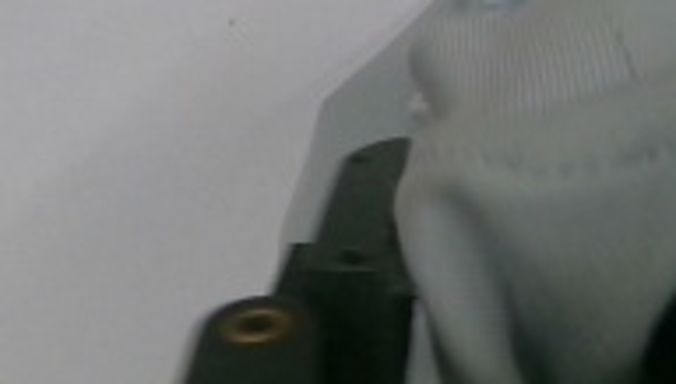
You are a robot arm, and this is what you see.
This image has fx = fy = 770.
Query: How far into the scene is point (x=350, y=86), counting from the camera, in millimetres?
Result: about 225 mm
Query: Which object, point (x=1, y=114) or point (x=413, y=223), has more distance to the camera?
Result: point (x=1, y=114)
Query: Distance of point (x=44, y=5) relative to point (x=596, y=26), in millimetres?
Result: about 202 mm
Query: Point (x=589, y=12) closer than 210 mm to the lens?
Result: yes
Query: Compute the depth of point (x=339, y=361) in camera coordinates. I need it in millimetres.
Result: about 79 mm
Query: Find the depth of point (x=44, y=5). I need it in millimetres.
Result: about 247 mm
